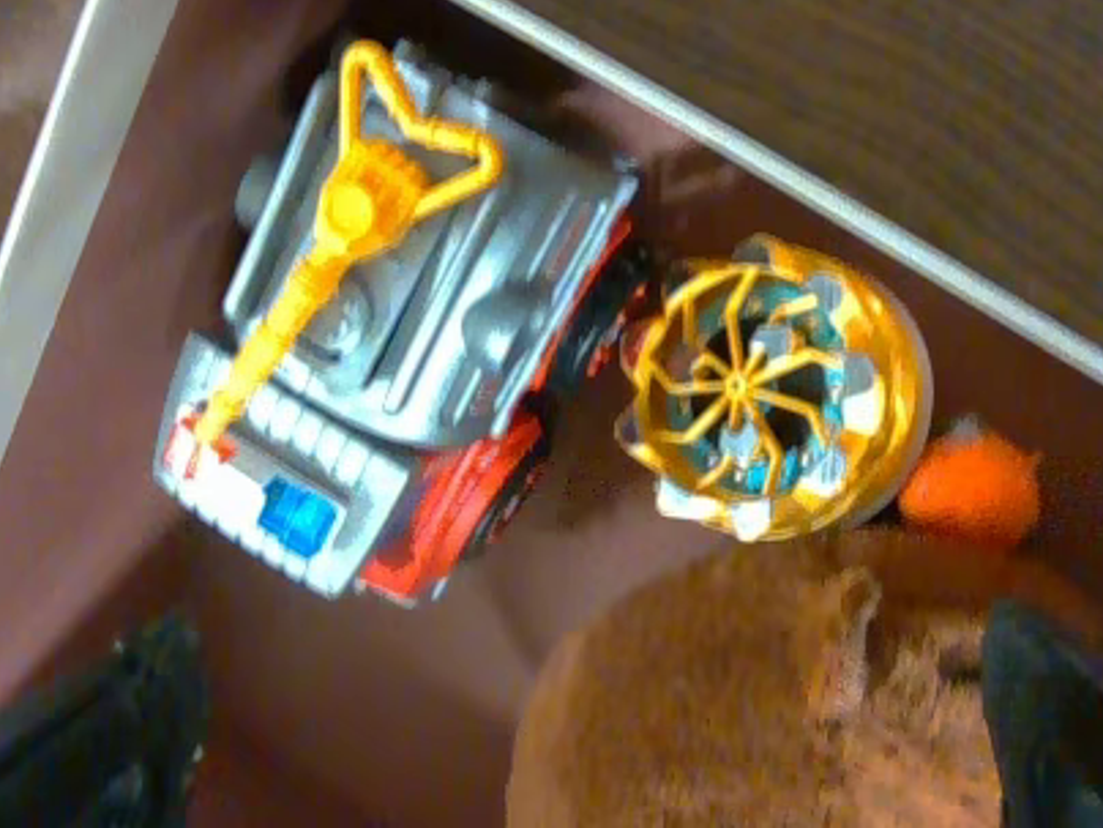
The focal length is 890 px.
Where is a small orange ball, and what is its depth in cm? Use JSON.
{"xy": [970, 498], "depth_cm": 15.1}
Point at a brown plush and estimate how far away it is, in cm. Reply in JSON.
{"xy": [757, 700], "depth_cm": 13.6}
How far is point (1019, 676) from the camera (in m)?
0.087
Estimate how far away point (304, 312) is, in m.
0.125
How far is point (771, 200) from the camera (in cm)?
17.7
